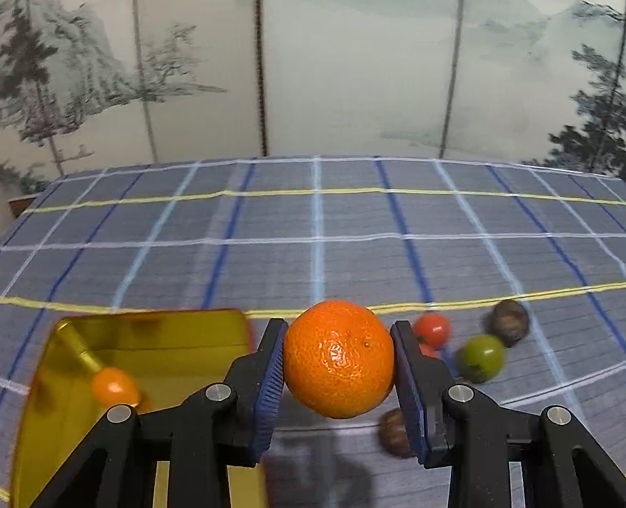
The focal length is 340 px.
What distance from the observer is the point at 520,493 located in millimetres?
155

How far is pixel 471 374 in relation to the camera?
0.745 ft

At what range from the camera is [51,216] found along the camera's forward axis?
1.461 feet

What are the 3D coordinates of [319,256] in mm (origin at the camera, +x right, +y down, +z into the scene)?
(6, 2, 362)

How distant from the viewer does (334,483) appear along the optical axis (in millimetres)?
183

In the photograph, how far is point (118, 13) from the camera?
767mm

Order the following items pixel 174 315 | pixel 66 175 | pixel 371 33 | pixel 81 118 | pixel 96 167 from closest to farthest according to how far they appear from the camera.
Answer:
pixel 174 315 → pixel 66 175 → pixel 371 33 → pixel 81 118 → pixel 96 167

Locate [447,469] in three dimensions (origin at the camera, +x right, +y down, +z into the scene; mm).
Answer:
(88, 149, 182)

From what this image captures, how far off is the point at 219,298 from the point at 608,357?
393 mm

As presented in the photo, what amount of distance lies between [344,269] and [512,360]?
0.188m

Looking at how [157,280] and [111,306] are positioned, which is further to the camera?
[157,280]

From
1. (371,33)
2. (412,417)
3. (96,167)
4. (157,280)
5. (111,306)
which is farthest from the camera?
(96,167)

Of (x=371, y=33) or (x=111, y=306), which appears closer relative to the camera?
(x=111, y=306)

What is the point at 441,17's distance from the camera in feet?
2.101

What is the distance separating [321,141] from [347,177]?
1.378ft

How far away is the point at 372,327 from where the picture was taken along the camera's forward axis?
10.4 centimetres

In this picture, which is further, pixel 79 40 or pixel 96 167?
pixel 96 167

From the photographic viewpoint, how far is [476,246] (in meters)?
0.367

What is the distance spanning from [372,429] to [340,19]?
2.693 ft

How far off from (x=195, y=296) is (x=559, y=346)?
0.356 metres

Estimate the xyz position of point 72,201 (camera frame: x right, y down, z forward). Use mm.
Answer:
(-424, -85, 478)

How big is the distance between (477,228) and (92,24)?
1.290 m

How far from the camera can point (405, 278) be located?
33.2 cm
